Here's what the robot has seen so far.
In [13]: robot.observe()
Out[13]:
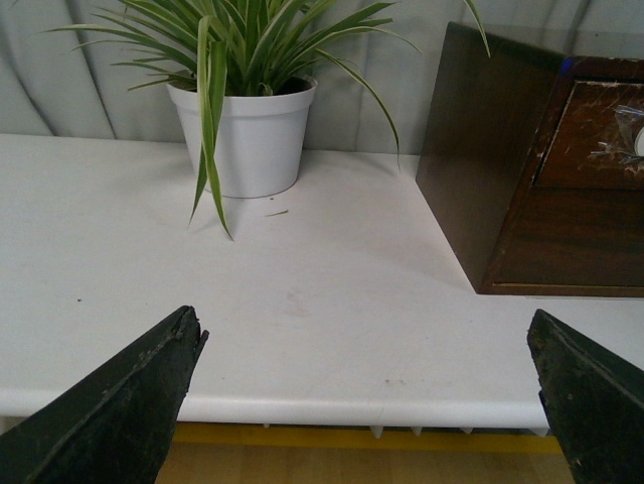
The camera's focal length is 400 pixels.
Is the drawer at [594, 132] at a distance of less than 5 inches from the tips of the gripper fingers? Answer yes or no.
no
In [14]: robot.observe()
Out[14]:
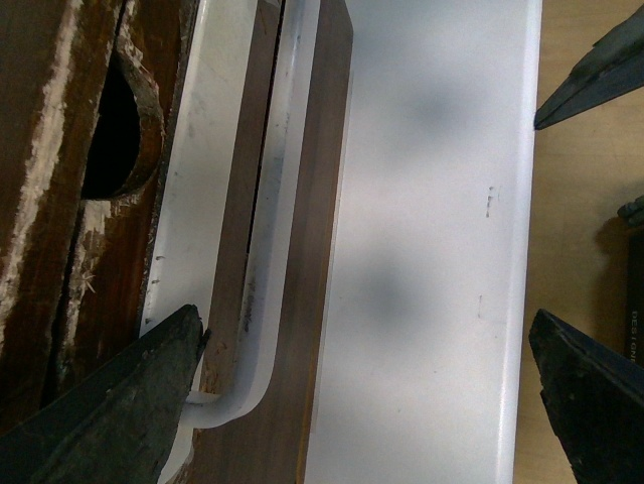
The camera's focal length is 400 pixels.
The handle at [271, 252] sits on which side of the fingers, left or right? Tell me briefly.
Left!
